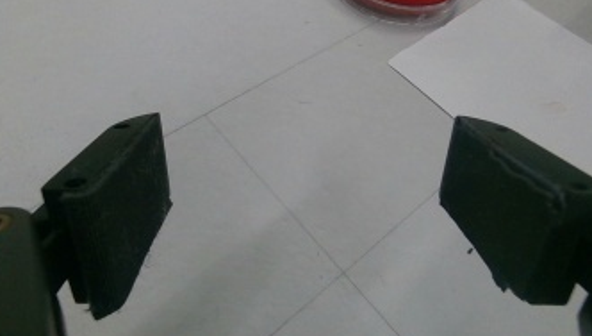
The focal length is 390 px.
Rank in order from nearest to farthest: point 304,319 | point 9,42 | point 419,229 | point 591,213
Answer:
point 591,213 → point 304,319 → point 419,229 → point 9,42

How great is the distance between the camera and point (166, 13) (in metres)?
0.21

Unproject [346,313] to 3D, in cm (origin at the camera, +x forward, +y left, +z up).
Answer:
(13.9, -1.8, -5.2)

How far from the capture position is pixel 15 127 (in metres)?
0.16

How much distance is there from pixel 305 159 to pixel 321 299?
60mm

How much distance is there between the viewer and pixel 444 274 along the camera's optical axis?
15.1 cm

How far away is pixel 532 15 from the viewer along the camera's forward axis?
243 millimetres

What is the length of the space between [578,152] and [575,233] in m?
0.15

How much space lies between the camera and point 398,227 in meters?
0.16

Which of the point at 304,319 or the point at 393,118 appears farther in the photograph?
the point at 393,118

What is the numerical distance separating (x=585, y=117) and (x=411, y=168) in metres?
0.10

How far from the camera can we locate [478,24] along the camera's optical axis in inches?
9.16

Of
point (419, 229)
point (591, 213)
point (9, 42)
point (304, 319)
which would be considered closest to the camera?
point (591, 213)

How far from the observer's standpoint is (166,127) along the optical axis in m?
0.17

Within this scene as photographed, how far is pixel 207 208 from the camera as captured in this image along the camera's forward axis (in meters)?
0.15

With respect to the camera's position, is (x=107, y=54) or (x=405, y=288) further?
(x=107, y=54)

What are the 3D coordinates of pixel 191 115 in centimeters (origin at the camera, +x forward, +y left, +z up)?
(17.6, 4.8, 2.4)

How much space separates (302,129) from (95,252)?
12.0 centimetres

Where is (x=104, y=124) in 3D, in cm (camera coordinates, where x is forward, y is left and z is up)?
(16.8, 8.5, 1.9)

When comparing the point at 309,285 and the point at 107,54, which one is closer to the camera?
the point at 309,285

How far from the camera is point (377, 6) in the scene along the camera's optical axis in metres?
0.22

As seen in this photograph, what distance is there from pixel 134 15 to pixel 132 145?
0.15 metres

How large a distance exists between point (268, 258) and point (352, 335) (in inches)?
1.58
